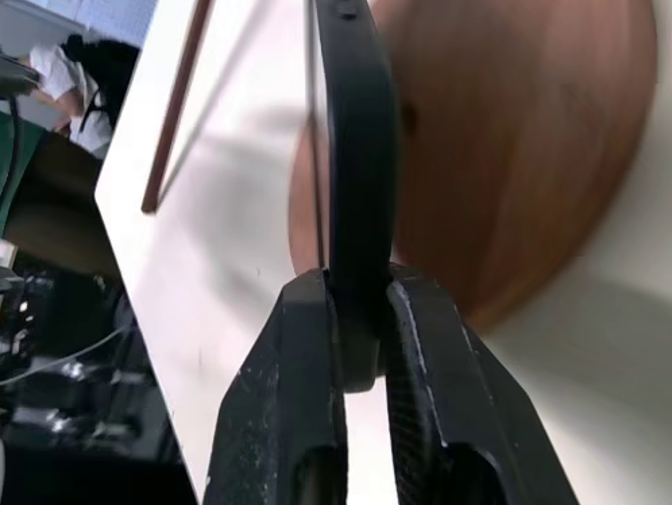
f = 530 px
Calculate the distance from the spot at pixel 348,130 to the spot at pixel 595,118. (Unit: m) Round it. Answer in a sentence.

The direct distance between the spot at pixel 348,130 and the spot at pixel 595,118 works out to 0.07 m.

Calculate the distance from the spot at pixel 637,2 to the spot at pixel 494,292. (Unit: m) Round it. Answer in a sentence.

The direct distance between the spot at pixel 637,2 and the spot at pixel 494,292 works out to 0.07 m.

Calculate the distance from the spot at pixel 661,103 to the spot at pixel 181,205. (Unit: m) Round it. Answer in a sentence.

The direct distance between the spot at pixel 661,103 and the spot at pixel 181,205 works out to 0.33 m.

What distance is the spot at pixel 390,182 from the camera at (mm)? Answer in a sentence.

The distance from the camera to the spot at pixel 390,182 is 81 mm.

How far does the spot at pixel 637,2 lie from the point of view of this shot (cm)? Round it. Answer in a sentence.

Relative to the camera, the spot at pixel 637,2 sits at a depth of 12 cm.

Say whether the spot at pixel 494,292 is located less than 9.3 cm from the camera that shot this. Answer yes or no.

no

